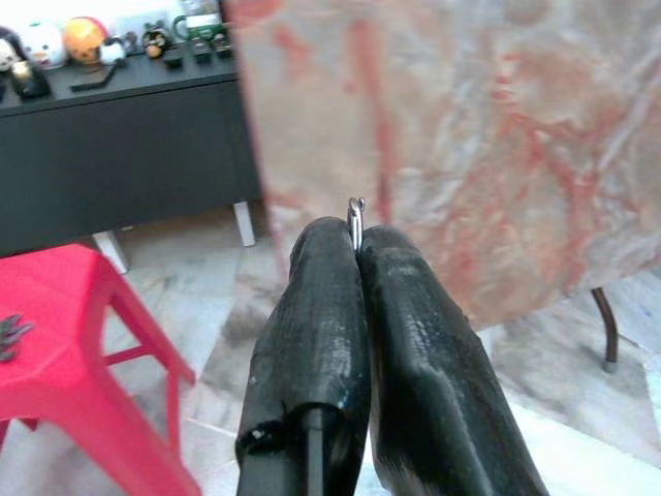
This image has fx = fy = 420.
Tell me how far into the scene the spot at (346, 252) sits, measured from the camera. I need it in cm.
Roughly 7.6 cm.
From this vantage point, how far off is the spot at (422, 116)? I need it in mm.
Roughly 472 mm.
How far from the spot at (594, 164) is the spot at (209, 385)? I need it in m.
Roughly 0.898 m.
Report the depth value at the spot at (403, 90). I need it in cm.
Roughly 44.8 cm.
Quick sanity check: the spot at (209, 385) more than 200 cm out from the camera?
No.
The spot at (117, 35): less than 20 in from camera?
No.
